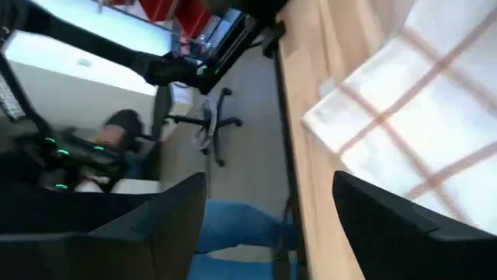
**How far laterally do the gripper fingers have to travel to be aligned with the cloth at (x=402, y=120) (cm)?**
12.5 centimetres right.

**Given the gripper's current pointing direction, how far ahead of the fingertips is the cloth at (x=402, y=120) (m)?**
0.116 metres.

